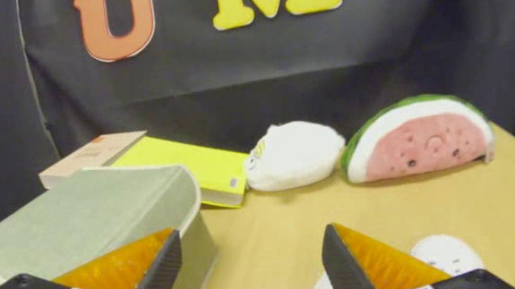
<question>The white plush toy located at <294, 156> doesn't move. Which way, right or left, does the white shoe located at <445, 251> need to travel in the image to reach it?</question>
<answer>Left.</answer>
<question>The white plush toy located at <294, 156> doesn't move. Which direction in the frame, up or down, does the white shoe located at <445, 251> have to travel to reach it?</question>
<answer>Up.</answer>
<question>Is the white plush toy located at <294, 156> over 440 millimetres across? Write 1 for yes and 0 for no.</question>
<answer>0</answer>
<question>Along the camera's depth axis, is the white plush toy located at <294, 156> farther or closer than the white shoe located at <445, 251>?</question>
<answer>Farther.</answer>
